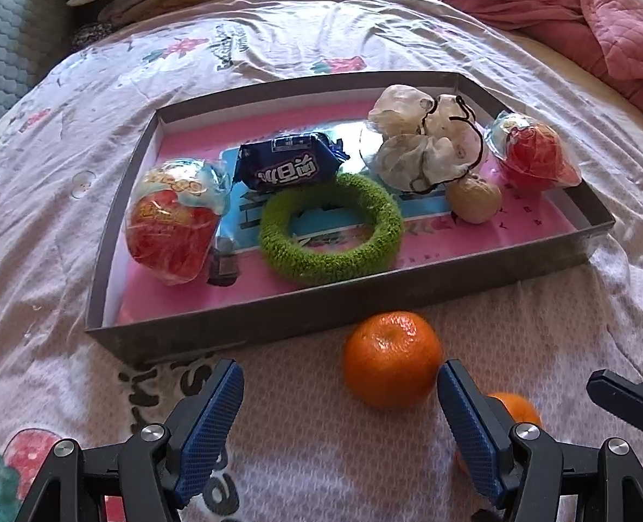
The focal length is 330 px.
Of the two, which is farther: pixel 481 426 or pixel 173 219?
pixel 173 219

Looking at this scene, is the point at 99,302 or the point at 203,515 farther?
the point at 99,302

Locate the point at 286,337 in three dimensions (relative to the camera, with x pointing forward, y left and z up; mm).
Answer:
(153, 17, -36)

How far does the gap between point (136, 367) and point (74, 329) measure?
0.199 ft

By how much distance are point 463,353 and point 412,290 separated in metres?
0.039

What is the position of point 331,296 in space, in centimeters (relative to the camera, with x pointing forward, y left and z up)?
(13.5, -0.4, -1.4)

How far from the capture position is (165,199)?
14.9 centimetres

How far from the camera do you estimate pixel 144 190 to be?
0.152m

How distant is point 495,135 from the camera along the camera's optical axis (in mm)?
193

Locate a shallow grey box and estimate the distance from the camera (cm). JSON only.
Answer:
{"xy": [295, 323], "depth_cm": 14.5}

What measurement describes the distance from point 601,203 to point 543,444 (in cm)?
18.3

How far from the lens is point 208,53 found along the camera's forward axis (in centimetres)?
40.3

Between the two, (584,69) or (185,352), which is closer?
(185,352)

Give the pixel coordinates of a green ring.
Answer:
(331, 236)

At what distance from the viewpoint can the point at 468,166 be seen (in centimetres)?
17.7

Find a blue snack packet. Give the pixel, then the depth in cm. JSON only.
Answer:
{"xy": [290, 168], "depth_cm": 17.9}

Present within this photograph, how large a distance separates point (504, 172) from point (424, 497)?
7.68 inches

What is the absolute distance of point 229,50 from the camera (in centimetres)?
40.5

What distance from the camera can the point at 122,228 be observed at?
0.600ft

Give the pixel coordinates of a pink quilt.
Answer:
[637,36]

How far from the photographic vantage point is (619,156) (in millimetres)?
247
